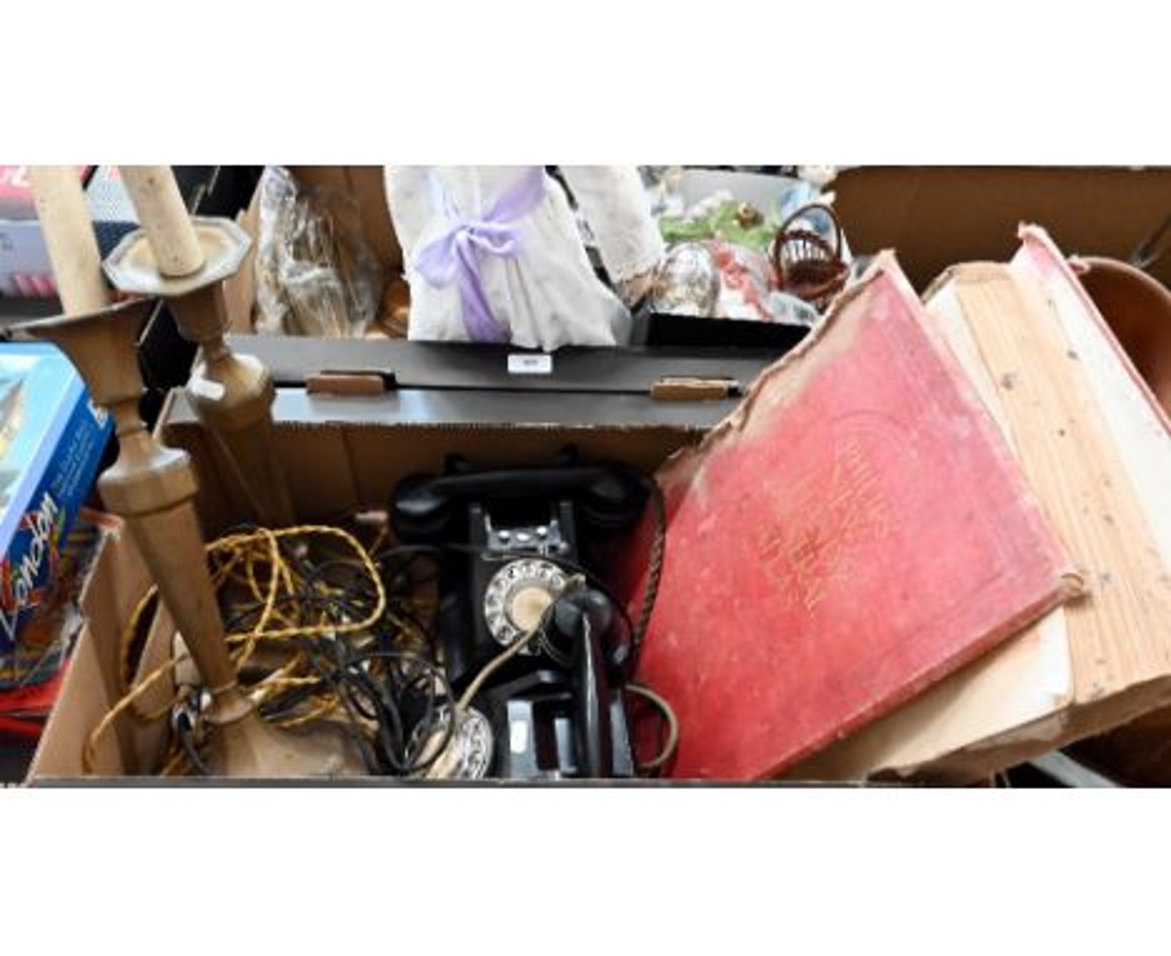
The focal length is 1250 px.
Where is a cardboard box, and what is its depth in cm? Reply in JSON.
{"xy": [376, 459], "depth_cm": 99.8}
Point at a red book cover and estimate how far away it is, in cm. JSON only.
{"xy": [839, 541], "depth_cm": 82.7}
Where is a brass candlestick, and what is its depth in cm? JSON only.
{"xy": [158, 496], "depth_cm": 72.3}
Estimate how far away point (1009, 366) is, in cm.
74.9
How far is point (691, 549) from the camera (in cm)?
97.3
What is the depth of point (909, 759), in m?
0.752
